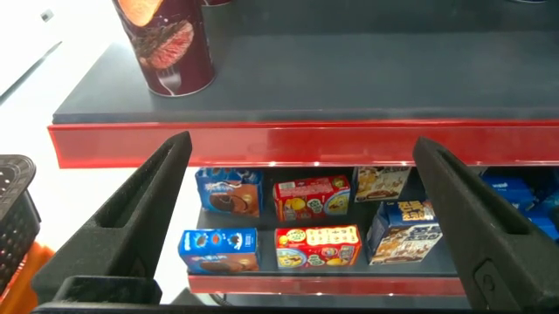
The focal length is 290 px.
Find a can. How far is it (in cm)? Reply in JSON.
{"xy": [162, 22], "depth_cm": 20.7}
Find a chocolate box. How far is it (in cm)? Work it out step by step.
Location: (218, 251)
Endpoints: (179, 252), (257, 250)
Span in the image = √((257 − 179)² + (252 − 250)²) = 78 px
True span ≈ 12.8 cm
Depth = focal length × true span / span in the image = 290 × 12.8 / 78 = 47.6 cm
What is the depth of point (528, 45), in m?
0.301
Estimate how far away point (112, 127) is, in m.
0.231
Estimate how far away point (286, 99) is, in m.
0.243
